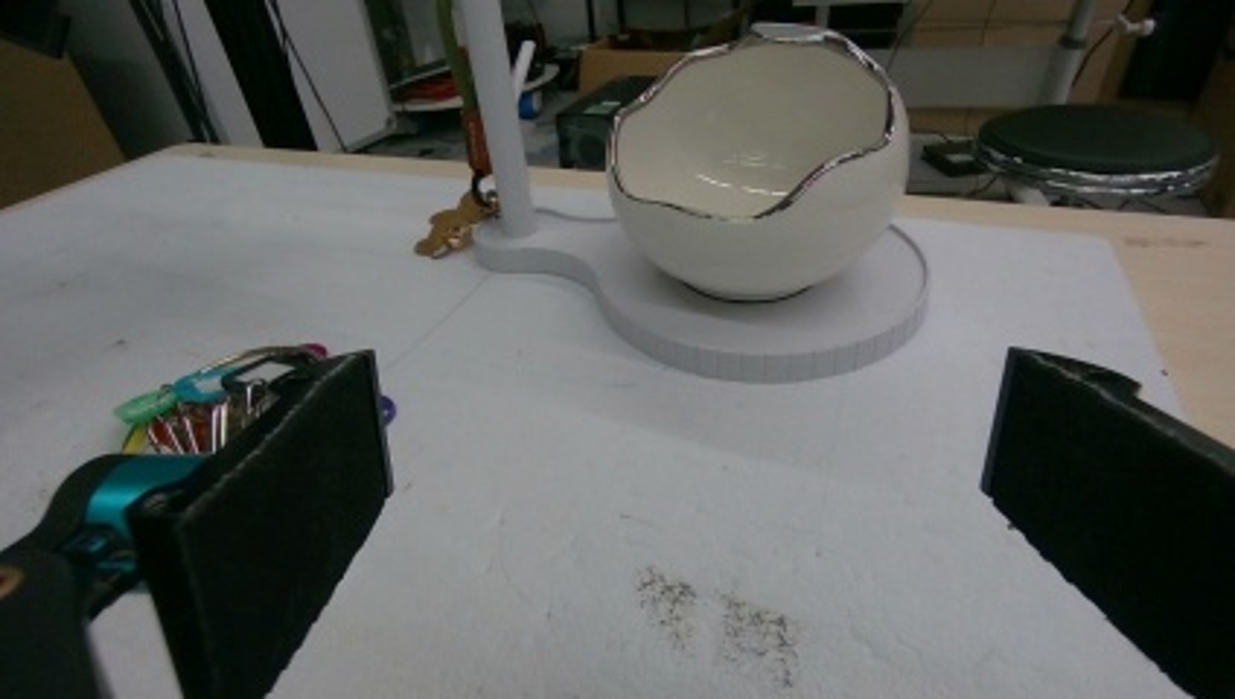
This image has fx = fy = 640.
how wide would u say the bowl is ~5.0 in
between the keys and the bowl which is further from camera the bowl
